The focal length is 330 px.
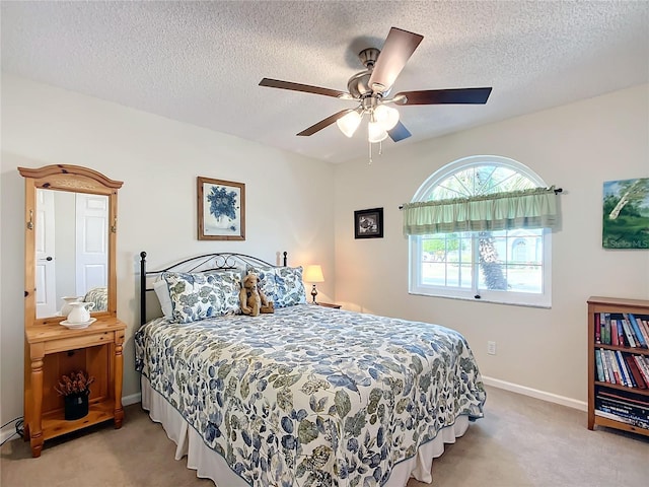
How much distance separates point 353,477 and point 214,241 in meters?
2.61

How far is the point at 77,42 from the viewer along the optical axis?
196 cm

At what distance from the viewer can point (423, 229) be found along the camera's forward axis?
145 inches

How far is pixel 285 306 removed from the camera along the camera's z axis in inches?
129

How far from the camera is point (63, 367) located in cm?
245

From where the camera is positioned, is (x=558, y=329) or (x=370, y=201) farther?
(x=370, y=201)

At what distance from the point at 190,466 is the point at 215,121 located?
9.11ft

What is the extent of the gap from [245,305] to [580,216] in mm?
2916

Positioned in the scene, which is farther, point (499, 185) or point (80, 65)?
point (499, 185)

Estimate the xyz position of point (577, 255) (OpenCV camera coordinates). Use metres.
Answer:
(2.12, 0.10, 2.78)

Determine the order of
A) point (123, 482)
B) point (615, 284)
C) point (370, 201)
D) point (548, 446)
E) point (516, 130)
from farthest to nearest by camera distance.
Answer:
point (370, 201) → point (516, 130) → point (615, 284) → point (548, 446) → point (123, 482)

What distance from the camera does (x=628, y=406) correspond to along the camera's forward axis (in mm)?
2322

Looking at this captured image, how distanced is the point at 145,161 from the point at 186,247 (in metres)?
0.85

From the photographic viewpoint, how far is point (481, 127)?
331 centimetres

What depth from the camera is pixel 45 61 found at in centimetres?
216

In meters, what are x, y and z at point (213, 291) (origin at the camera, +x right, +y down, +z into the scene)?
(-0.94, 0.41, 2.80)

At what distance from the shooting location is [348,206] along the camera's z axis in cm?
456

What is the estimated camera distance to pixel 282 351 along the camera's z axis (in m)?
1.85

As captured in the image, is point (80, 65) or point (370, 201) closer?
point (80, 65)

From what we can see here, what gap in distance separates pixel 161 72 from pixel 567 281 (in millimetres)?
3580

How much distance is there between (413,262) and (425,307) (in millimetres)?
537

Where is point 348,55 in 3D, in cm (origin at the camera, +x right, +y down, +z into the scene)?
(15, -117, 206)

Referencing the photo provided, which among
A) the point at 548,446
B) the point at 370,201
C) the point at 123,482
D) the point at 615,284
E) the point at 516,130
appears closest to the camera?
the point at 123,482
